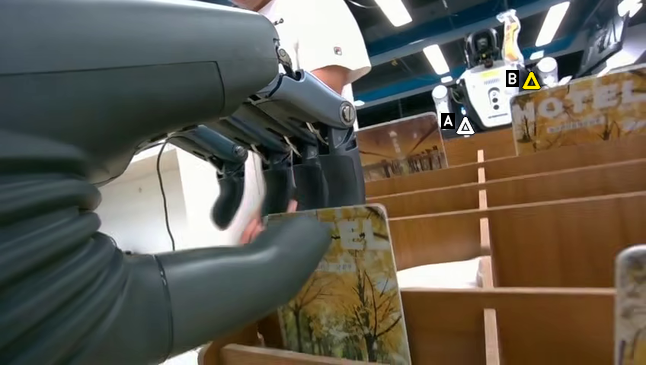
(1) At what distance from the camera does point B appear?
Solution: Looks like 169 cm.
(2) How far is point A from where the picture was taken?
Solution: Looks like 181 cm.
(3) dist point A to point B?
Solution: Somewhere around 38 cm.
